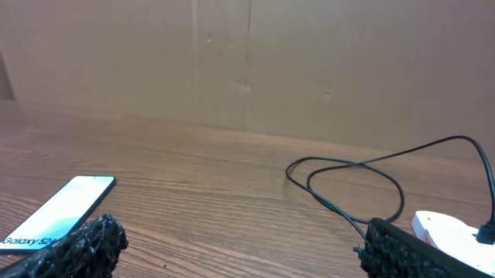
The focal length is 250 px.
| TCP-closest the connector at x=483, y=232 or the phone at x=63, y=213 | connector |
